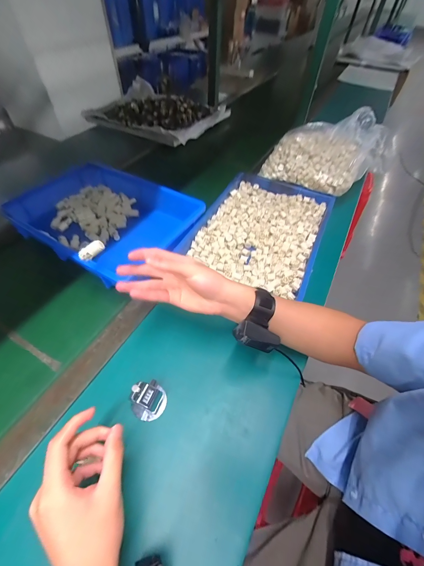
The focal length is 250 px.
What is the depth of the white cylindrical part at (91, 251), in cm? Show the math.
Endpoints: (79, 259), (103, 242)
Real size ~ 4.8 cm
Size in the image = sqrt((103 - 79)**2 + (259 - 242)**2) = 29 px
Distance = focal length * real size / size in the image = 250 * 4.8 / 29 = 41.4 cm
